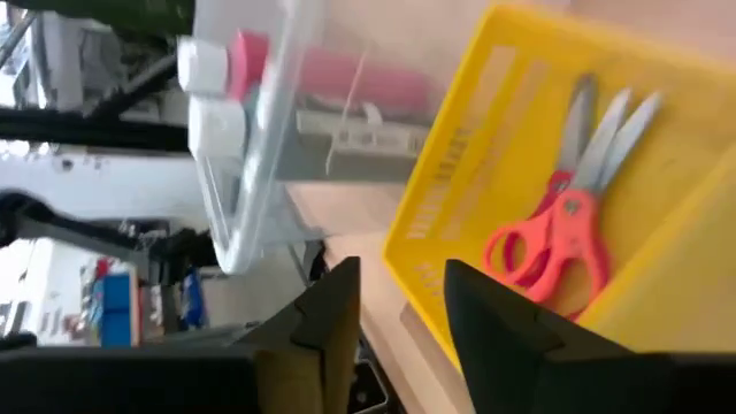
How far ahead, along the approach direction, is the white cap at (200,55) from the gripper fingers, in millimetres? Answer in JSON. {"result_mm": 126}
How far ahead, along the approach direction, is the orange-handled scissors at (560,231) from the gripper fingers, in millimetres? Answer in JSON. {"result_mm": 73}
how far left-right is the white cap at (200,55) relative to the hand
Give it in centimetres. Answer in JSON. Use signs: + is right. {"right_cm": -10.4}
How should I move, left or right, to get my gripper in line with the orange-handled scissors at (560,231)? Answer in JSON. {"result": "right"}
